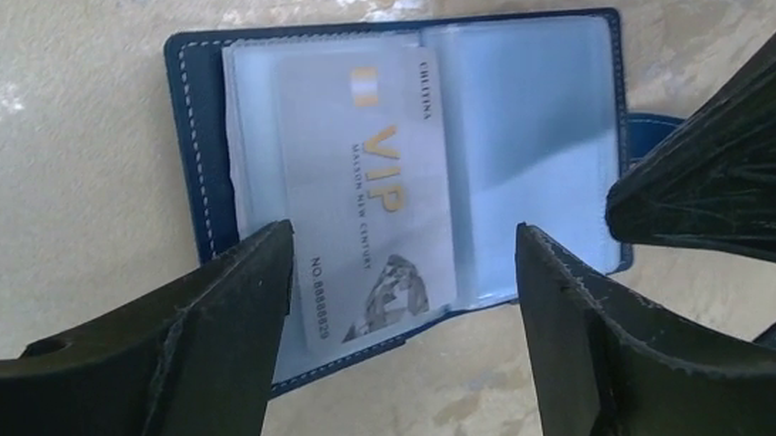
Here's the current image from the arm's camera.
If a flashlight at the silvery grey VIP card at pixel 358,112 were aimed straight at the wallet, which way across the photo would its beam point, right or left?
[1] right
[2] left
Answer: [1]
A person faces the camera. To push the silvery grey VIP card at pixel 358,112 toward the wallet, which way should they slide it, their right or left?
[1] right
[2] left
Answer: [2]
